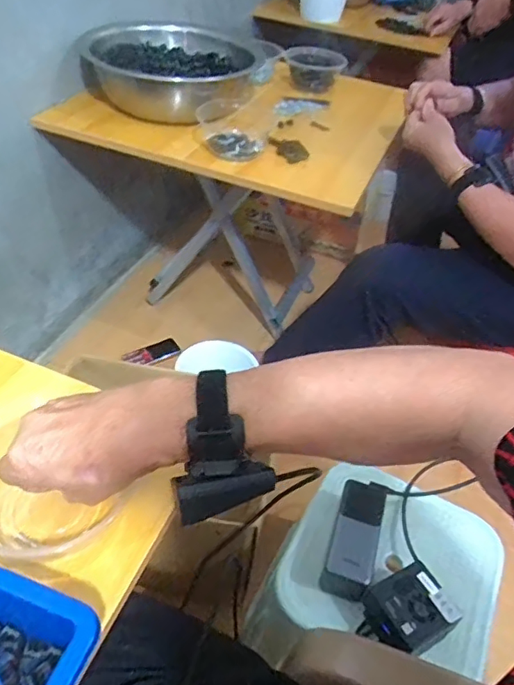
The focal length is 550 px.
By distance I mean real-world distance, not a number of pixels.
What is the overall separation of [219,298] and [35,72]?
0.664 meters

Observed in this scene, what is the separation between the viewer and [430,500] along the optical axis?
730mm

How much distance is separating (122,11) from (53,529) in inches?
43.75

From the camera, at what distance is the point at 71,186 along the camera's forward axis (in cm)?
115.2

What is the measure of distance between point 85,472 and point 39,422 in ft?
0.159

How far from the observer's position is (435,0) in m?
2.045

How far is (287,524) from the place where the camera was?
100.2 cm

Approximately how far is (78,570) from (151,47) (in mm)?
1077

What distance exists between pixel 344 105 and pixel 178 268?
589 millimetres

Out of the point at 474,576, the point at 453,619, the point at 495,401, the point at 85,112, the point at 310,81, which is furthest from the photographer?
the point at 310,81

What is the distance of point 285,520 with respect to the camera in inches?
39.51

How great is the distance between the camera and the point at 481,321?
92.5 cm

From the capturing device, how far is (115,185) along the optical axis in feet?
4.813

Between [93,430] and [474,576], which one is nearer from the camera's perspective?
[93,430]

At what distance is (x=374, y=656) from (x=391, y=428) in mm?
188

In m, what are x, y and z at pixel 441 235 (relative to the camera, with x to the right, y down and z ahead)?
(0.430, -0.250, 1.274)

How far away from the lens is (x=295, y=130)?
43.92 inches

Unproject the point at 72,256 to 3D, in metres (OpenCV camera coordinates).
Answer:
(-0.422, -0.196, 1.252)

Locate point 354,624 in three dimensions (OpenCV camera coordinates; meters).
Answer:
(0.112, 0.324, 0.629)

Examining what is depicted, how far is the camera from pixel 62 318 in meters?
1.270

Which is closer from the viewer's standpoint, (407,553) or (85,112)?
(407,553)

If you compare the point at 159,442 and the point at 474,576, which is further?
the point at 474,576

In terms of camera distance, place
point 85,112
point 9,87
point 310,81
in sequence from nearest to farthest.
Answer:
point 9,87 → point 85,112 → point 310,81
